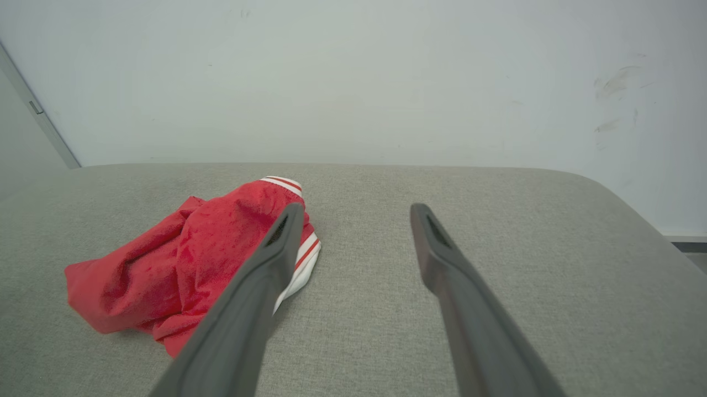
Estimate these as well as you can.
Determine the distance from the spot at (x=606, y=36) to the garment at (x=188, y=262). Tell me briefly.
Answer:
The estimated distance from the garment at (x=188, y=262) to the spot at (x=606, y=36) is 739 mm.
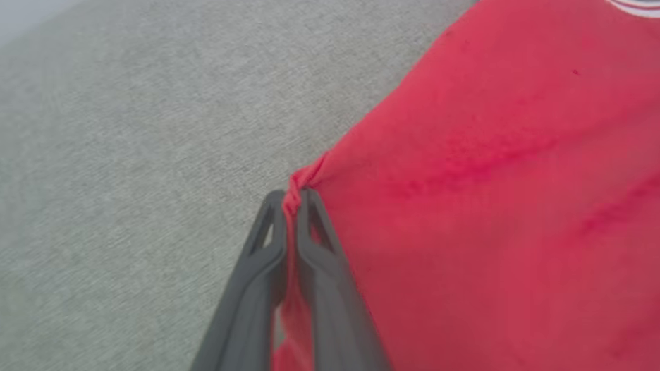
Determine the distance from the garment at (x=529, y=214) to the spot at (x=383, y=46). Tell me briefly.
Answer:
The estimated distance from the spot at (x=383, y=46) to the garment at (x=529, y=214) is 128 mm.
